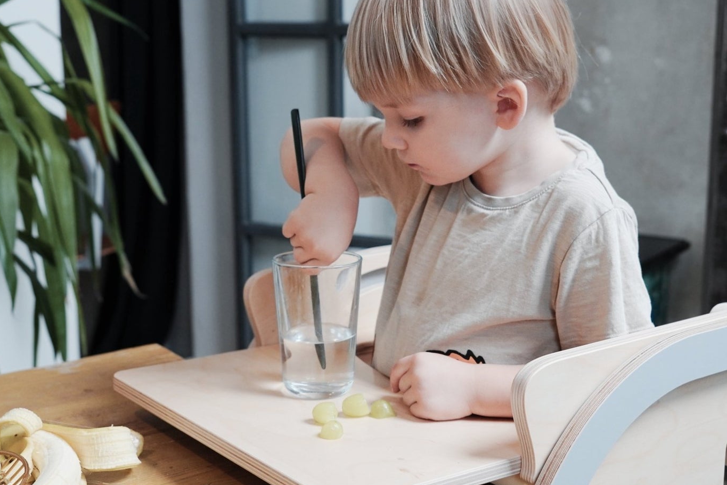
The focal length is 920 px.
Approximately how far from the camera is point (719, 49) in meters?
1.95

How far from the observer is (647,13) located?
231 cm

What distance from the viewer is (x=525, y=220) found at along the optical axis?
3.33 ft

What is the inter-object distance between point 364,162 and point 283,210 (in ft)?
5.82

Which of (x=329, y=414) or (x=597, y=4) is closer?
(x=329, y=414)

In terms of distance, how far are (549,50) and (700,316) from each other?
32 cm

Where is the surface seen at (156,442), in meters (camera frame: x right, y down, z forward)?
(-0.21, 0.20, 0.94)

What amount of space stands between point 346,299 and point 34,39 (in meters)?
1.41

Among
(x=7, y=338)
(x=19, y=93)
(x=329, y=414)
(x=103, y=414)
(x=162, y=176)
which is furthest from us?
(x=162, y=176)

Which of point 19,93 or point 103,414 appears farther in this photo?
point 19,93

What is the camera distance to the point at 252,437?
2.76 ft

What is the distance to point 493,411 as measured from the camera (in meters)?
0.89

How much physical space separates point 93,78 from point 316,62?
3.40ft

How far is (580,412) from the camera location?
2.57 ft

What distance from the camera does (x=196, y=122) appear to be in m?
3.02

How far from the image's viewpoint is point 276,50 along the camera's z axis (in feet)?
9.29

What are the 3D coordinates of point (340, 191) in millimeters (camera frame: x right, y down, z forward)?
(-28, -63, 1137)

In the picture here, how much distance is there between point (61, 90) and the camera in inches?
72.8

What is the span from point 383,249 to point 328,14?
153cm

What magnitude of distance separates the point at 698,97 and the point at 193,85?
1576 millimetres

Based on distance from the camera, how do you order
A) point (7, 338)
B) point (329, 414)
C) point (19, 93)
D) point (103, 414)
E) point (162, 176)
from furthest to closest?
point (162, 176) → point (7, 338) → point (19, 93) → point (103, 414) → point (329, 414)

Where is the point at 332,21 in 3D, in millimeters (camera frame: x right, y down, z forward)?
(-90, -636, 2657)

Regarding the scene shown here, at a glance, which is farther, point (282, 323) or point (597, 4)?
point (597, 4)
